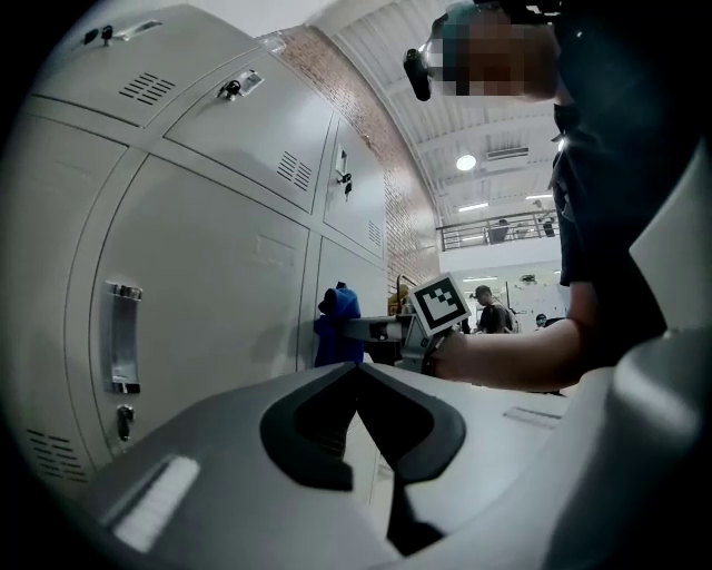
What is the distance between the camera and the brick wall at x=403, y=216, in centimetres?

213.8 cm.

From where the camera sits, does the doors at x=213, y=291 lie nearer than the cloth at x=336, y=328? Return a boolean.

true

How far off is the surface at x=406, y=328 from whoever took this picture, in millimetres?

217 mm, roughly.

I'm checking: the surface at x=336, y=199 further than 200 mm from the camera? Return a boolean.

true

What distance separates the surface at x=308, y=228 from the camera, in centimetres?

Its depth is about 28.2 cm.

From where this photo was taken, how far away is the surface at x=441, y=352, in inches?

Its depth is about 7.7 in.

